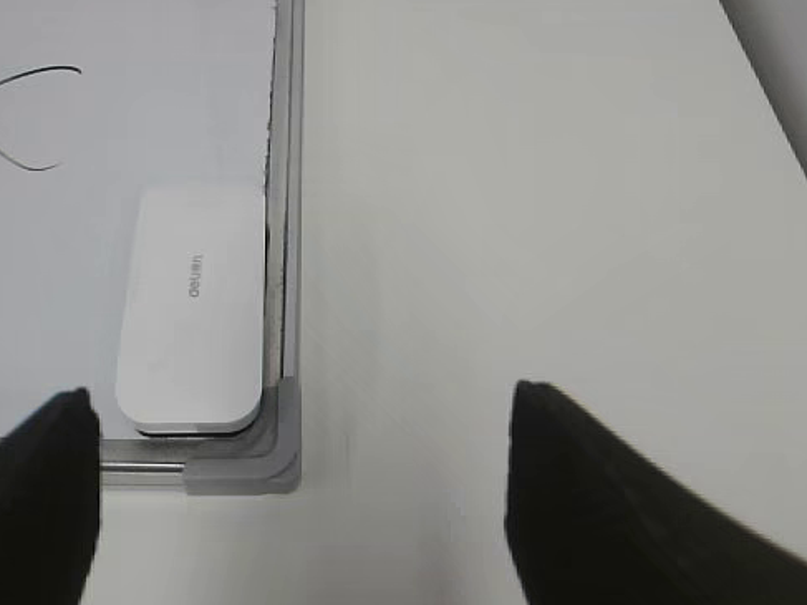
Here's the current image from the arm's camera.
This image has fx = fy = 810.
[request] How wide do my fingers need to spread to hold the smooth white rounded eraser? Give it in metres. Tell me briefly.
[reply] I'd estimate 0.066 m.
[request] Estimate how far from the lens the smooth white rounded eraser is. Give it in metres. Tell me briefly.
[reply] I'd say 0.393 m.
